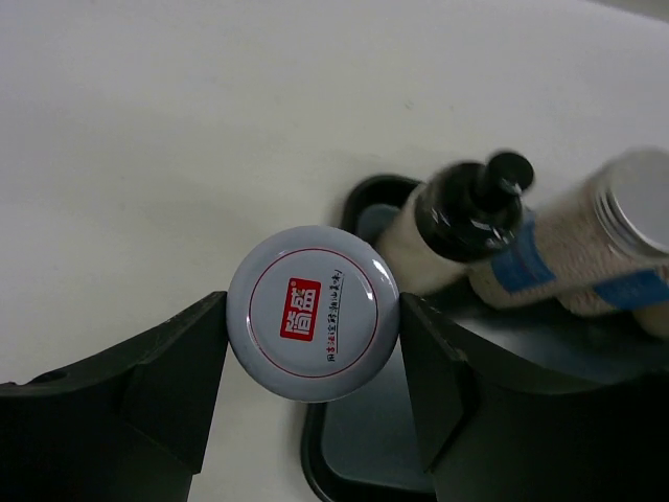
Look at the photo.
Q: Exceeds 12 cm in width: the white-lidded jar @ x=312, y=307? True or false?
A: false
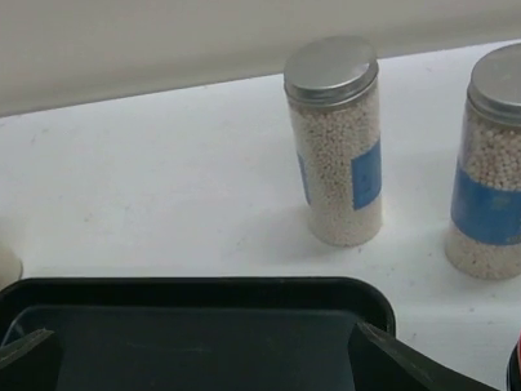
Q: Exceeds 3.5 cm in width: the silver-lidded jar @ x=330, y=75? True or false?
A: true
